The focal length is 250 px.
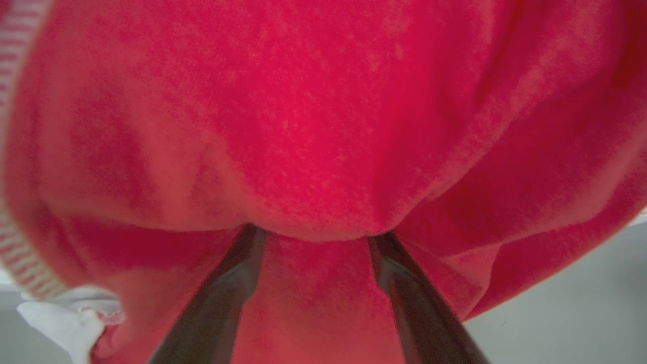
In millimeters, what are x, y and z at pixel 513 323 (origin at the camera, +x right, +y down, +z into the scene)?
(313, 240, 384)

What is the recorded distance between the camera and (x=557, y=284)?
1.430 ft

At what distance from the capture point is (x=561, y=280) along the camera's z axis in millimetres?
443

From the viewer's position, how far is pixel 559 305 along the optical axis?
419 millimetres

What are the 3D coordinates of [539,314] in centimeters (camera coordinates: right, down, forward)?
(37.3, 23.8, 40.1)

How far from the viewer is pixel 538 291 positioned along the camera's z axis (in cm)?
42.0

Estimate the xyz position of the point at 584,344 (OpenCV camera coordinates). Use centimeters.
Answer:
(45.9, 29.5, 39.3)

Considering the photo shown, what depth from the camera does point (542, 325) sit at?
0.393 meters

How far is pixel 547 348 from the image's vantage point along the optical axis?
14.80 inches

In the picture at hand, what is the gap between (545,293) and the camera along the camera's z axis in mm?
422

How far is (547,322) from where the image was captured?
0.398 metres

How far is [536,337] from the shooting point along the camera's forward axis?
38.0 cm

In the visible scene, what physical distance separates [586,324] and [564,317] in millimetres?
54
